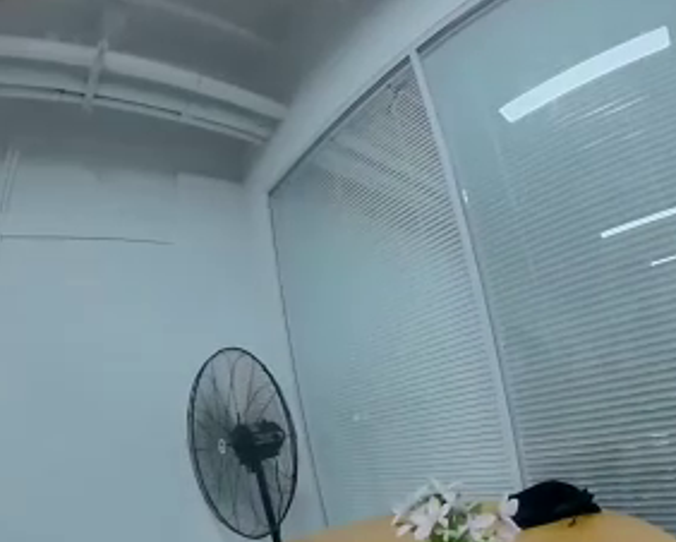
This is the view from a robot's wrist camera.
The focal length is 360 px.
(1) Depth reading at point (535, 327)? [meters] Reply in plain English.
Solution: I'd estimate 0.861 m.
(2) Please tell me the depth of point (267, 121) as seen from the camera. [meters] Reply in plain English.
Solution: Depth: 2.120 m.
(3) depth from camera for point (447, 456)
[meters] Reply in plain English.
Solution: About 0.996 m from the camera.
